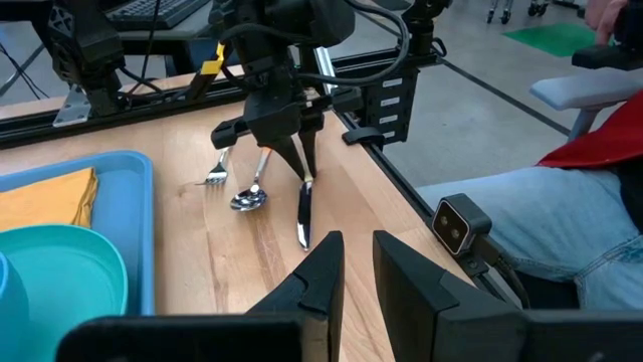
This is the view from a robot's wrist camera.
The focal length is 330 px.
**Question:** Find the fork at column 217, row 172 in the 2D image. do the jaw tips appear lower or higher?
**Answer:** lower

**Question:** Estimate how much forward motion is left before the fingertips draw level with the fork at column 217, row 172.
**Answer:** 0.319 meters

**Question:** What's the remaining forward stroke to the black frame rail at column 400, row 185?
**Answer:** 0.286 meters

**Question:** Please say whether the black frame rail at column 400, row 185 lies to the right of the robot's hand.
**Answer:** yep

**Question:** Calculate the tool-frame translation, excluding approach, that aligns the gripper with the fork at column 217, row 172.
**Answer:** left by 0.155 meters, down by 0.079 meters

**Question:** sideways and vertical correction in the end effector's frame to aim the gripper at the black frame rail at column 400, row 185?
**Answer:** right by 0.084 meters, down by 0.085 meters

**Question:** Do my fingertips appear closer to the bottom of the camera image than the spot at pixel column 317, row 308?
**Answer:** nope

